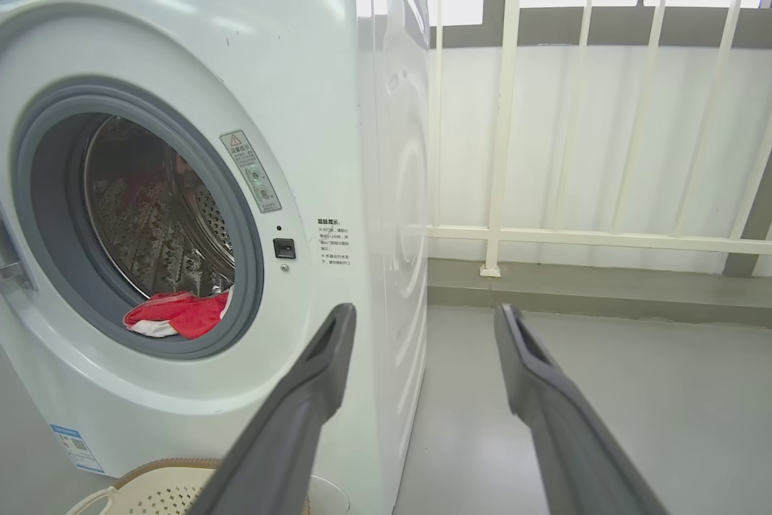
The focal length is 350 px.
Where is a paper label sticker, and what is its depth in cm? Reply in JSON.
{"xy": [234, 140], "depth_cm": 32.2}
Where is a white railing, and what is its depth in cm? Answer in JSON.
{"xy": [675, 238], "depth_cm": 105.1}
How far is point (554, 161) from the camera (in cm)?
106.2
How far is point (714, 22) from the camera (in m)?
0.880
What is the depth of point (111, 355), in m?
0.465
